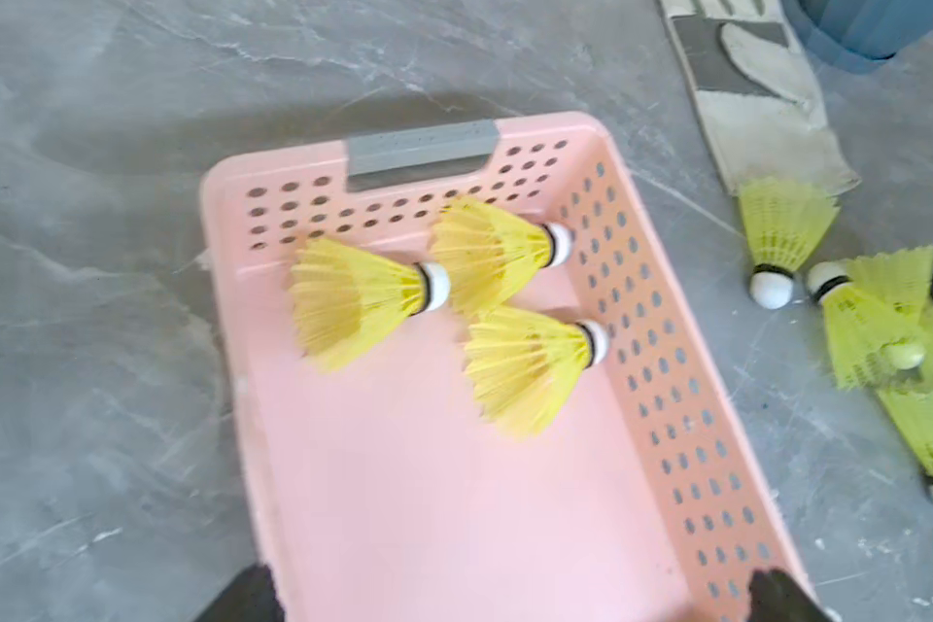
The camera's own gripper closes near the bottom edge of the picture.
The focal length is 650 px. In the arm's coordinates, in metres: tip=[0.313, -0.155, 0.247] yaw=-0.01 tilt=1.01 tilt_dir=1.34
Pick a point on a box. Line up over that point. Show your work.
Box: at (674, 398)
Spot straight below the gripper: (328, 615)
Offset right in the image ≈ 0.161 m
Offset up in the image ≈ 0.092 m
Image right, in the arm's axes = (cos(yaw), sin(yaw)) = (cos(-0.01), sin(-0.01)) = (1.000, -0.010)
Image up, in the arm's axes = (-sin(yaw), cos(yaw)) = (0.010, 1.000)
Move = offset right × image right + offset up × image up = 0.161 × (1.000, -0.010) + 0.092 × (0.010, 1.000) = (0.162, 0.090) m
Target = tip + move = (0.313, -0.155) + (0.162, 0.090) = (0.475, -0.065) m
Distance to move = √(0.162² + 0.090²) = 0.185 m
Lined up before moving (within 0.02 m)? 0.185 ≥ 0.02, so no
